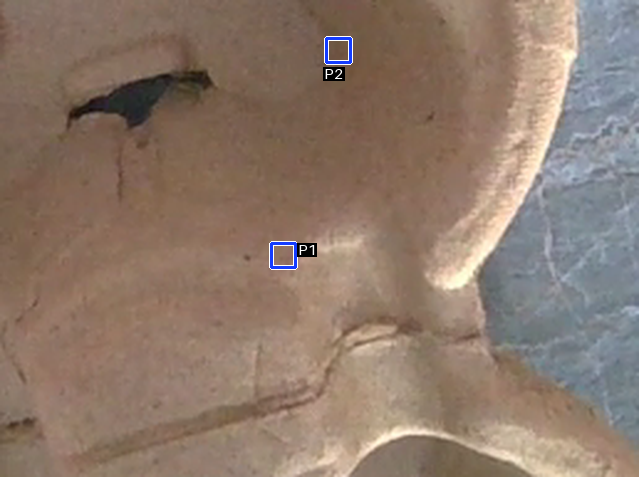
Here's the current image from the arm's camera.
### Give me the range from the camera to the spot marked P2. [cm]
13.3

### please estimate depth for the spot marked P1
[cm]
11.1

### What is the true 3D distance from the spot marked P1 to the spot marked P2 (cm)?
3.6

